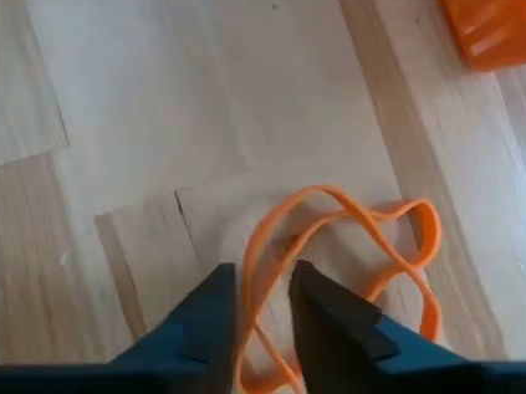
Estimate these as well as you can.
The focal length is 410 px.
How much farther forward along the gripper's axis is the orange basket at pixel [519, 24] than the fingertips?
16 millimetres

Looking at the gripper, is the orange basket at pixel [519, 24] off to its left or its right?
right

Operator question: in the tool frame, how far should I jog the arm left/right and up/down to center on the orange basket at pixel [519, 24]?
right by 62 millimetres, up by 64 millimetres

